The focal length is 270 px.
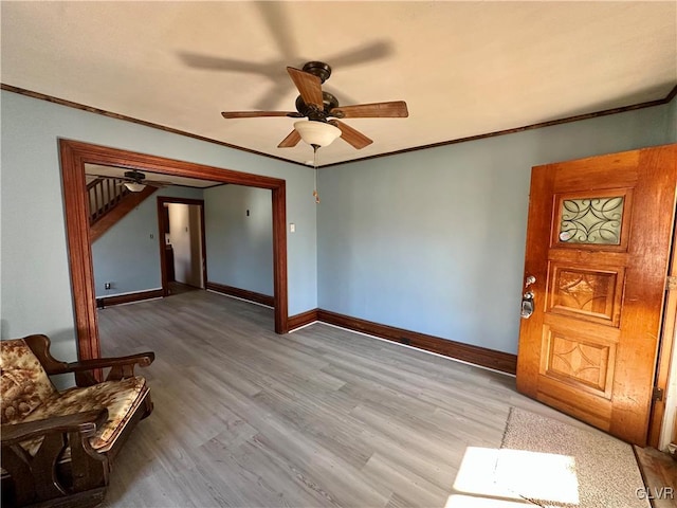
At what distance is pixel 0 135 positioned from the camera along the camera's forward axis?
187 cm

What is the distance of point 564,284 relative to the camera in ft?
7.23

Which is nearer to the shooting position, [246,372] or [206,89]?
[206,89]

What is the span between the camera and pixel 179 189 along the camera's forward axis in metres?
6.01

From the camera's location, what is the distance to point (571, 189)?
2.12m

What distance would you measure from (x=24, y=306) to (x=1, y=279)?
9.0 inches

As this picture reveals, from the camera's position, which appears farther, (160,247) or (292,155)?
(160,247)

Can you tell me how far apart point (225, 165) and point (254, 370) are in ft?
7.63

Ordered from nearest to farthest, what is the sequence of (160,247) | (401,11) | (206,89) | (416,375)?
1. (401,11)
2. (206,89)
3. (416,375)
4. (160,247)

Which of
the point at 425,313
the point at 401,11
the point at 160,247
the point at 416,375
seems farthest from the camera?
the point at 160,247

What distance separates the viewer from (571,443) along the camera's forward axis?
1905 mm

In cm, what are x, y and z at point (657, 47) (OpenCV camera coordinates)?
(169, -110, 145)

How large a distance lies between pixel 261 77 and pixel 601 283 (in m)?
2.80

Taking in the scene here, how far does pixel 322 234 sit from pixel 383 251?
1.13 metres

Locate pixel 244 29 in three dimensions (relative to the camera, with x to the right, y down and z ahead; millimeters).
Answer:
(-457, -1098, 1335)

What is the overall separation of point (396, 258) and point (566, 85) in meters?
2.22

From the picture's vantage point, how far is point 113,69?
1.67m

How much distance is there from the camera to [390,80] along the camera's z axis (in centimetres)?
180

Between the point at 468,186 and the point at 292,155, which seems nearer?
the point at 468,186

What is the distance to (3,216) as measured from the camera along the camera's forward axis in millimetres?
1893

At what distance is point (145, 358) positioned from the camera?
6.67 ft

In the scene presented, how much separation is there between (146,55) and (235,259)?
15.1 ft

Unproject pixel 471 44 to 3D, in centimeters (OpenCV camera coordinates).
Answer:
(71, -111, 145)
